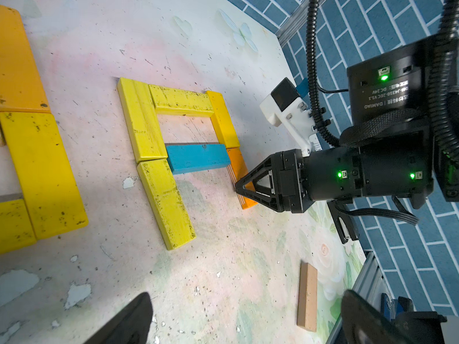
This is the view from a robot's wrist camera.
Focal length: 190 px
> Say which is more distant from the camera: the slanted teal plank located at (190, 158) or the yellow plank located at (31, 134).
The slanted teal plank is the more distant one.
